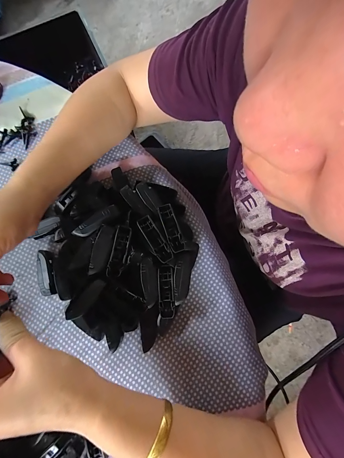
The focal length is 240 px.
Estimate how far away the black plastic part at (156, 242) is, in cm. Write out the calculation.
Endpoints: (140, 219), (168, 261)
True size ≈ 5.6 cm
Apparent size = √((168 - 140)² + (261 - 219)²) = 50 px
Depth = focal length · true size / apparent size = 240 · 5.6 / 50 = 26.9 cm
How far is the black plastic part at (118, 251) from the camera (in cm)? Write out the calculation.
Endpoints: (126, 227), (114, 277)
True size ≈ 5.5 cm
Apparent size = √((126 - 114)² + (277 - 227)²) = 51 px
Depth = focal length · true size / apparent size = 240 · 5.5 / 51 = 25.9 cm
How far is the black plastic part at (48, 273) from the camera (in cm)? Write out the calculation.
Endpoints: (44, 250), (48, 296)
True size ≈ 5.6 cm
Apparent size = √((48 - 44)² + (296 - 250)²) = 46 px
Depth = focal length · true size / apparent size = 240 · 5.6 / 46 = 29.2 cm
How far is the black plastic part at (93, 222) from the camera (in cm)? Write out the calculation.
Endpoints: (73, 234), (116, 206)
True size ≈ 5.6 cm
Apparent size = √((116 - 73)² + (234 - 206)²) = 51 px
Depth = focal length · true size / apparent size = 240 · 5.6 / 51 = 26.4 cm
